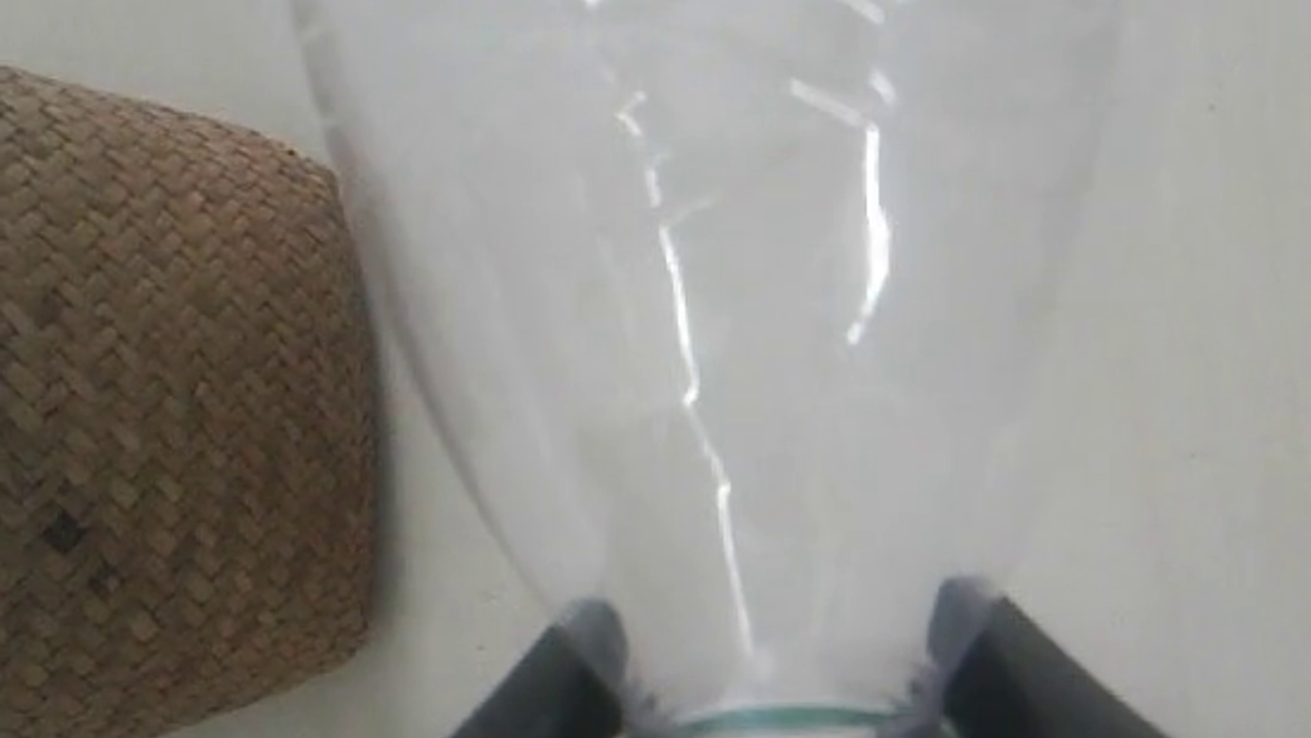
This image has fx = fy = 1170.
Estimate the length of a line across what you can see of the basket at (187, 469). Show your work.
Real size: about 18.0 cm
Edge pixels: (187, 115), (187, 722)
Size in pixels = 722 - 115 = 607 px
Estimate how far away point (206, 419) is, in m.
0.319
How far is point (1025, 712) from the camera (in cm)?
9.8
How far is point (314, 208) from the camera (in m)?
0.375
